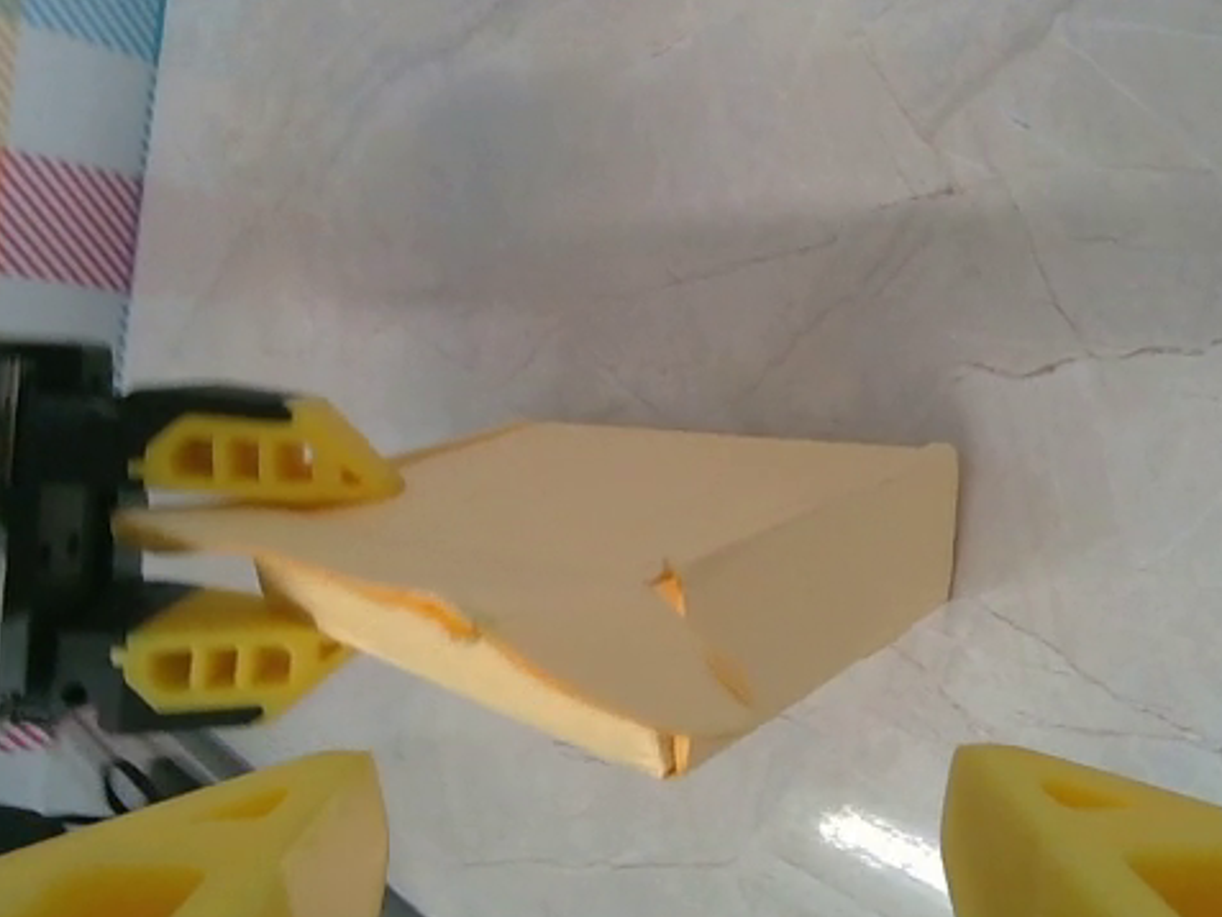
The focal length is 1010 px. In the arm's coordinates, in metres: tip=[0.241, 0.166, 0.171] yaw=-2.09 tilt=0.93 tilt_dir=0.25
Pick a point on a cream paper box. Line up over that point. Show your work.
Cream paper box: at (631, 590)
Spot straight below the gripper: (1194, 672)
Error right in the image ≈ -0.057 m
Error up in the image ≈ 0.019 m
Image right, in the arm's axes = (cos(yaw), sin(yaw)) = (cos(-2.09), sin(-2.09)) = (-0.496, -0.868)
Image up, in the arm's axes = (-sin(yaw), cos(yaw)) = (0.868, -0.496)
Move = error right × image right + error up × image up = -0.057 × (-0.496, -0.868) + 0.019 × (0.868, -0.496) = (0.045, 0.040) m
Target = tip + move = (0.241, 0.166) + (0.045, 0.040) = (0.286, 0.206) m
Length of the move = √(0.045² + 0.040²) = 0.060 m
Already lined up (within 0.02 m)? 0.060 ≥ 0.02, so no
